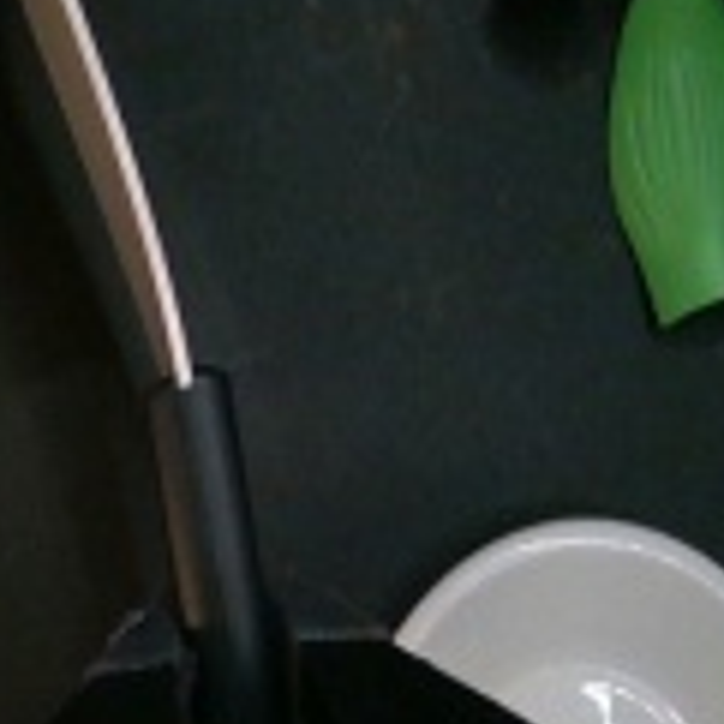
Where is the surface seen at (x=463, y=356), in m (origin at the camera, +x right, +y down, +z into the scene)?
(0.021, -0.001, 0.210)

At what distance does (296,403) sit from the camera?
20.3cm

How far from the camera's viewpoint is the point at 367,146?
0.705ft

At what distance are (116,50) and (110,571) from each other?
8.7cm

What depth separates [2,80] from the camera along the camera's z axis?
208mm

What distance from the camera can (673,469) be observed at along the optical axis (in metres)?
0.213

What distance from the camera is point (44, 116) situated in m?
0.208

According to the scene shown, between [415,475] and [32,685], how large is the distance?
8.8 cm

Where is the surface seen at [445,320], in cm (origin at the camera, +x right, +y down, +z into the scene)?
(1.7, -0.6, 21.1)

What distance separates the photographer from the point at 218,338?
20.3cm

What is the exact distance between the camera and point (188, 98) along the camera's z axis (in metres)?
0.211

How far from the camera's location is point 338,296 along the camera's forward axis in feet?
0.684

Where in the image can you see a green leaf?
(703, 128)

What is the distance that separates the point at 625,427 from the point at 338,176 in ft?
0.243

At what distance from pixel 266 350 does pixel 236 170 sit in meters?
0.031
